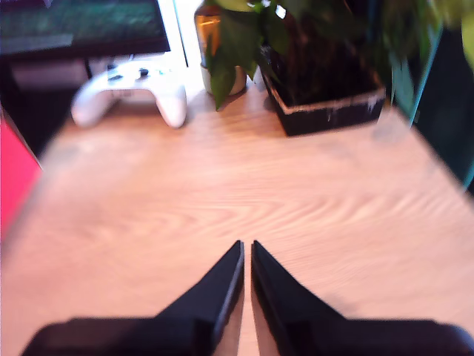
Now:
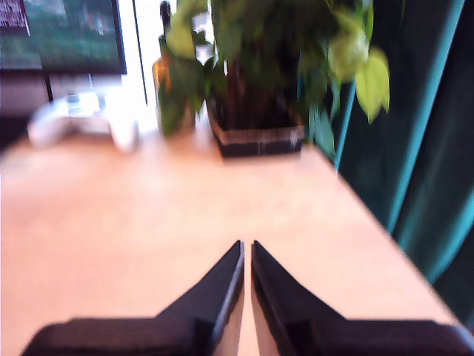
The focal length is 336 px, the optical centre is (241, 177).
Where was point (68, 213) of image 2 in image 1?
[126, 209]
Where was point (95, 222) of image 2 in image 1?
[156, 220]
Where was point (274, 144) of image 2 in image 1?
[347, 108]
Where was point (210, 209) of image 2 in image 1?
[279, 198]
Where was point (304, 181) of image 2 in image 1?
[387, 153]
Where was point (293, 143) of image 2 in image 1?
[371, 105]
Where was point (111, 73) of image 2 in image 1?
[150, 40]
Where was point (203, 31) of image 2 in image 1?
out of view
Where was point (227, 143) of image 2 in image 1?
[291, 111]
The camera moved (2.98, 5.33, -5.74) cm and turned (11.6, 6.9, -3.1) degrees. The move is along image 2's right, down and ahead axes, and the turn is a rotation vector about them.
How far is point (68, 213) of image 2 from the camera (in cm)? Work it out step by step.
Same point in image 1: (126, 209)
Lens distortion: small
With the camera's turn undone = (126, 209) rotated by (-11.6, -6.9, 3.1) degrees = (69, 275)
Disparity in y = 275 - 213 = 62 px
Pixels from centre = 275 - 177 = 98 px
Depth = (focal length × move down - pixels from centre × move ahead) / disparity = (336 × 5.33 - 98 × (-5.74)) / 62 = (1790.88 - (-562.52)) / 62 = 2353.4 / 62 = 38.0 cm
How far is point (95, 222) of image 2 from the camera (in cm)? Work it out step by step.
Same point in image 1: (156, 220)
Lens distortion: small
With the camera's turn undone = (156, 220) rotated by (-11.6, -6.9, 3.1) degrees = (102, 289)
Disparity in y = 289 - 222 = 67 px
Pixels from centre = 289 - 177 = 112 px
Depth = (focal length × move down - pixels from centre × move ahead) / disparity = (336 × 5.33 - 112 × (-5.74)) / 67 = (1790.88 - (-642.88)) / 67 = 2433.76 / 67 = 36.3 cm
